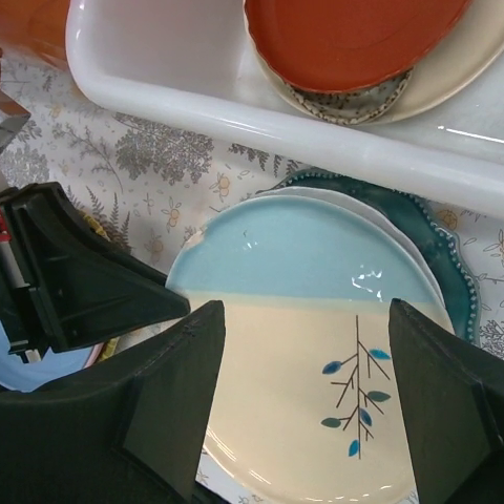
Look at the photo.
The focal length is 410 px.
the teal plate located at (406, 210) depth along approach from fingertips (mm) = 110
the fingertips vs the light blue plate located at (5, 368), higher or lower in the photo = higher
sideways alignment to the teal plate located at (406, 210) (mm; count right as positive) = 62
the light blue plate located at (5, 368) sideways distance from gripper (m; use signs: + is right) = -0.310
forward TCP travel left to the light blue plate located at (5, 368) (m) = 0.098
